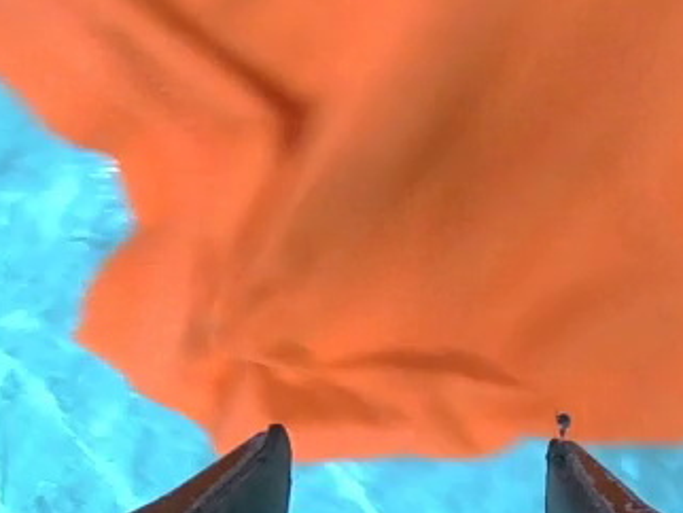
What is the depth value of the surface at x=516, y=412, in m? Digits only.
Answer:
0.244
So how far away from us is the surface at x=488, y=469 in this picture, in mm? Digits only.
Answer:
250
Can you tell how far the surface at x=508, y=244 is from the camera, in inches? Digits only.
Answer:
9.0
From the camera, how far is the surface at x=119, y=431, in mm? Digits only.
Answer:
257
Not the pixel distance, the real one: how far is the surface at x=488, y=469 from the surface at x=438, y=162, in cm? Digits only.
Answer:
9.7
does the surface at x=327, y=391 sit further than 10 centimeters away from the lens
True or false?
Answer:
true
